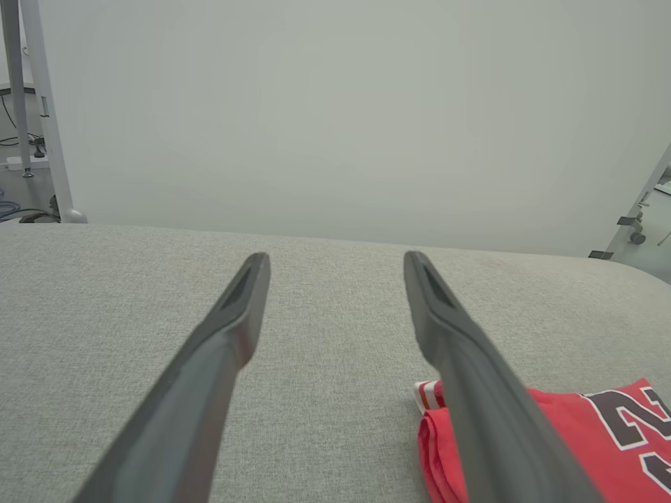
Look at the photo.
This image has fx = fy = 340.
Between point <525, 95> and point <446, 224>, what's closest to the camera? Tell me briefly.
That would be point <525, 95>.

I need the depth offset of point <493, 144> relative to the garment near <582, 441>, please. Tell me briefly.
It's 0.421m deeper.

distance camera point <346, 136>
Tell me briefly.
The depth is 0.627m.

